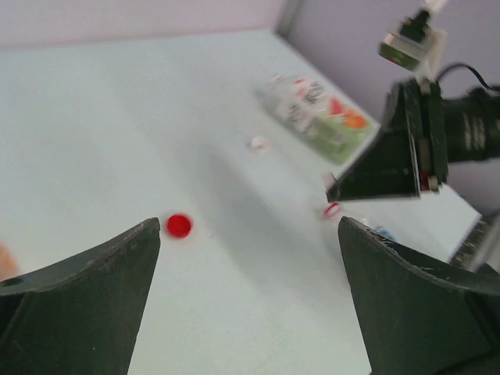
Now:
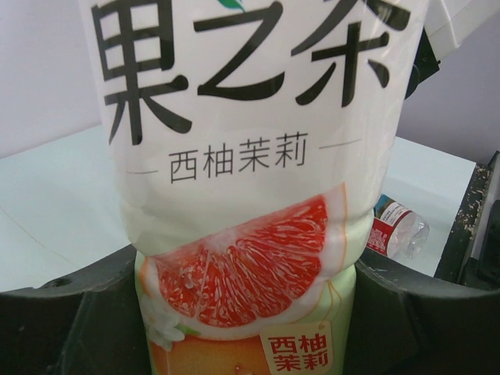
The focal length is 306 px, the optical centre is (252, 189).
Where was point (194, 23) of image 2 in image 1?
out of view
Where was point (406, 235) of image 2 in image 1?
hidden
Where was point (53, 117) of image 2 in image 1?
[74, 22]
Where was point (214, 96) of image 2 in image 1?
out of view
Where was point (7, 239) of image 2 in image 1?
[4, 162]
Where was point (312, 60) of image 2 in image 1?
out of view
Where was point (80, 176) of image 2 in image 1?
[93, 106]
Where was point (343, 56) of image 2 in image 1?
out of view
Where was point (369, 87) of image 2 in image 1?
out of view
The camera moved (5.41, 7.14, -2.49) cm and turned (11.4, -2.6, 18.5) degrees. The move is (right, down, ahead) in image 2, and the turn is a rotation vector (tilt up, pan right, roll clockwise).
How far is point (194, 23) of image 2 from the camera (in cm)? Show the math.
In image 1: out of view, so can't triangulate
Depth ≈ 5.6 cm
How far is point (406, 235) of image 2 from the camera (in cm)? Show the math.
In image 1: hidden, so can't triangulate
Depth ≈ 38.2 cm
